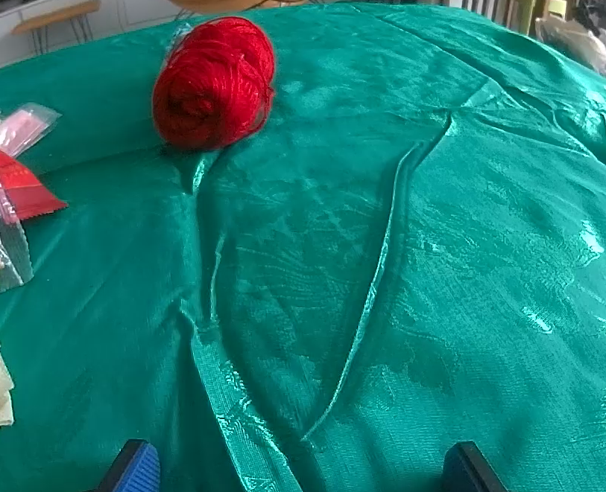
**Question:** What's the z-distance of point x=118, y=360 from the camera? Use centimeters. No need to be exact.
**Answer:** 13 centimeters

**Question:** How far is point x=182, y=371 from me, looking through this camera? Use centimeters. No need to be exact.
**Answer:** 13 centimeters

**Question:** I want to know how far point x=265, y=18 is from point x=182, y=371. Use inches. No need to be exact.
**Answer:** 18 inches

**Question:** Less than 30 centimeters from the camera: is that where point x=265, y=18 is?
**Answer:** no

